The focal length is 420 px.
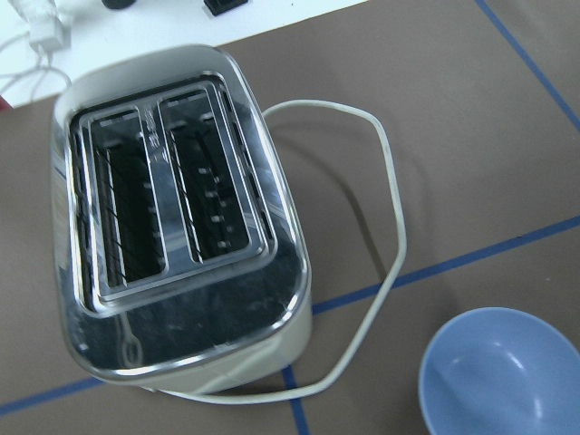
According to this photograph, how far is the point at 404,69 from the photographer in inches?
21.42

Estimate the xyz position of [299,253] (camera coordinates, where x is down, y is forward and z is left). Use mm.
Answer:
(21, 262, -6)

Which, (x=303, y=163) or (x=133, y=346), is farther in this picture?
(x=303, y=163)

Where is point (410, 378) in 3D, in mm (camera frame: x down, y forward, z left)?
(148, 391, -112)

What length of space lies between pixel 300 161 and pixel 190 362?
0.303m

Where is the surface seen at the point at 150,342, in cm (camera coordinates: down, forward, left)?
(7.0, 24.1, 8.0)

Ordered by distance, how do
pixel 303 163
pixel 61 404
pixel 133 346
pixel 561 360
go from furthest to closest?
pixel 303 163, pixel 61 404, pixel 561 360, pixel 133 346

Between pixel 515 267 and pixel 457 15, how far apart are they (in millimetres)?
363

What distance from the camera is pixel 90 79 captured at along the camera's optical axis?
0.356 metres

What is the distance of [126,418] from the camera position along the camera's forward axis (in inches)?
15.13

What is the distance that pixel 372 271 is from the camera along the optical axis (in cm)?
43.3

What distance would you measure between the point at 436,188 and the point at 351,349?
20.2 centimetres

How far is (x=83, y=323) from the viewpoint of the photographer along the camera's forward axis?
247 mm

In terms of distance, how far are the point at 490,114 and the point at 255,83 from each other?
29.4cm

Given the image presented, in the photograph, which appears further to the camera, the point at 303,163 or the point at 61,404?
the point at 303,163

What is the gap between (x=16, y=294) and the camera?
440mm

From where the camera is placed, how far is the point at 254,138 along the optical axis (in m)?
0.309

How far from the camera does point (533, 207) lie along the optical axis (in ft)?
1.493

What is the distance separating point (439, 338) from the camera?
37.2 centimetres

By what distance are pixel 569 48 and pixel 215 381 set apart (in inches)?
23.25

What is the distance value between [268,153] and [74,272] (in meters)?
0.150

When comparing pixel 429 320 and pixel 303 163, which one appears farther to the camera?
pixel 303 163

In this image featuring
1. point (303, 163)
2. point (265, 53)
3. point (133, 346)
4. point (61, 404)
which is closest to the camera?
point (133, 346)
